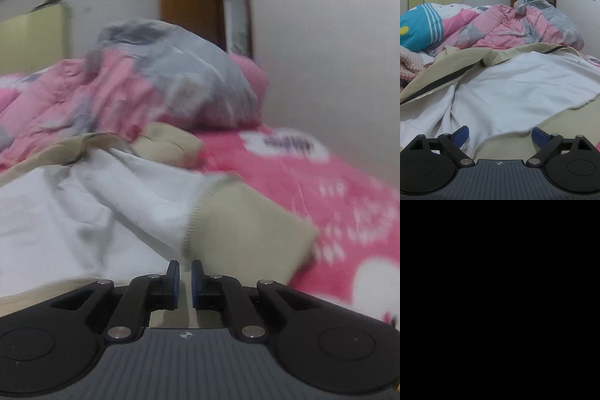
[request] depth of the white wall seen at (x=343, y=77)
I need it in inches.
[reply] ~36.4 in
[request] Say whether the jacket seen at (x=250, y=224) is located less than 9 in from the camera that shot this.
[reply] yes
[request] How far is pixel (x=36, y=70) from where the picture was taken? I need it in inches.
[reply] ~56.5 in
[request] Pixel (x=186, y=98) is how far from the camera? I need it in inches.
[reply] ~19.5 in
[request] Along the viewing direction, how far away is pixel (x=22, y=94)? I need it in inches.
[reply] ~21.9 in
